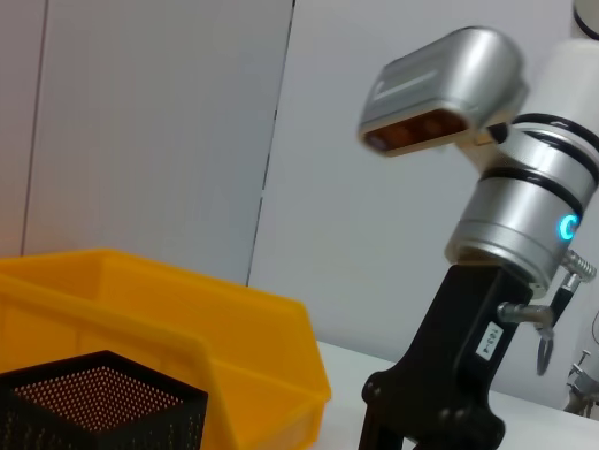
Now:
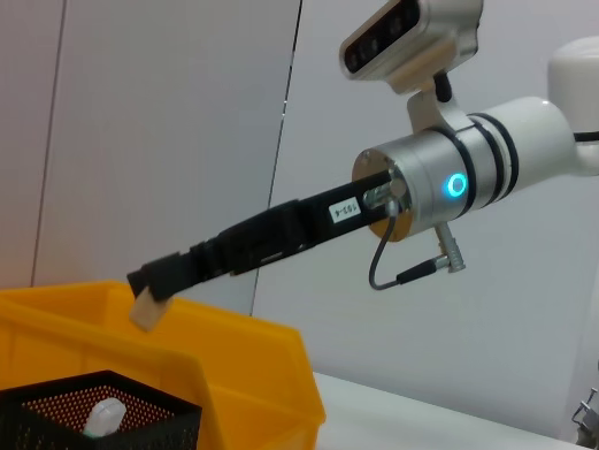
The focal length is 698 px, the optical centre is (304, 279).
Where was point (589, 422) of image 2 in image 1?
[581, 385]
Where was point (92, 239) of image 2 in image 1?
[85, 205]
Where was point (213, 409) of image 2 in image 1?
[217, 389]
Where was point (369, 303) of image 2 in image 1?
[370, 270]
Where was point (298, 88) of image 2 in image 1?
[298, 43]
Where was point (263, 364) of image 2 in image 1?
[267, 338]
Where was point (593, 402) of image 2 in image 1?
[585, 364]
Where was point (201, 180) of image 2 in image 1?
[198, 141]
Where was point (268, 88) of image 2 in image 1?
[267, 42]
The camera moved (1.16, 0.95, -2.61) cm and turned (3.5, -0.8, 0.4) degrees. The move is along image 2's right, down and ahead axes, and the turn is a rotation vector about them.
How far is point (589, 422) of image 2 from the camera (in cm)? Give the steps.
Same point in image 1: (581, 385)
Lens distortion: small
Without the rotation = (581, 385) rotated by (-3.5, 0.8, -0.4) degrees = (596, 428)
Shift in x = 596 - 589 = 7 px, too small to triangulate
Depth ≈ 207.3 cm
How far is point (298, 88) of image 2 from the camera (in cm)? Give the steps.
Same point in image 1: (298, 43)
Lens distortion: small
Without the rotation = (298, 43) rotated by (-3.5, 0.8, -0.4) degrees = (306, 90)
Shift in x = 306 - 298 = 8 px, too small to triangulate
Depth ≈ 90.4 cm
